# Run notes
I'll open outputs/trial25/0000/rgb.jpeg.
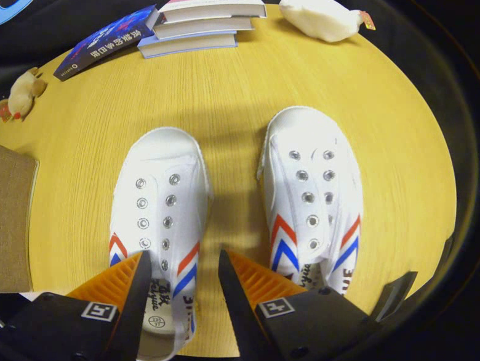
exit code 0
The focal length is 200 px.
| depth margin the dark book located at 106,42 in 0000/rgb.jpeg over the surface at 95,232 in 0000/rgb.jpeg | 4.5 centimetres |
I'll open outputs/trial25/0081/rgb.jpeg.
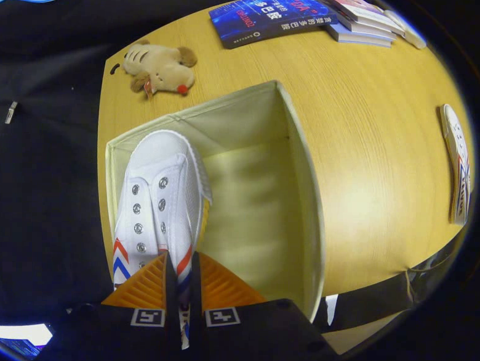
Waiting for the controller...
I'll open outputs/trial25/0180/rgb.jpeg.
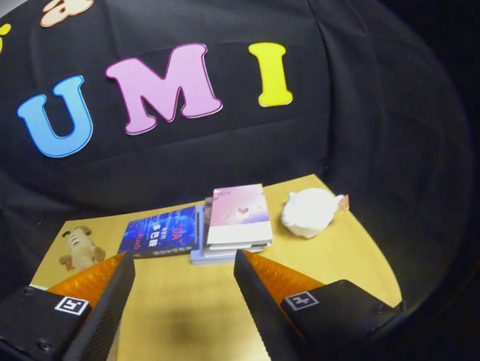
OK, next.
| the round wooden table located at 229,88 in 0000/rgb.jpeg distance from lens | 23.3 centimetres |
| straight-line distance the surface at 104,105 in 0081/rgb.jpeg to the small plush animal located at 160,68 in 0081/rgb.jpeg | 29.0 centimetres |
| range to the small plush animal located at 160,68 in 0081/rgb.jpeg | 31.6 centimetres |
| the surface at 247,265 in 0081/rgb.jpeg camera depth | 30.9 centimetres |
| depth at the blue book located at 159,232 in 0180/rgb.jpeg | 55.0 centimetres |
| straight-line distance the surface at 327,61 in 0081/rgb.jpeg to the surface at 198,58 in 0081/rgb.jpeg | 27.6 centimetres |
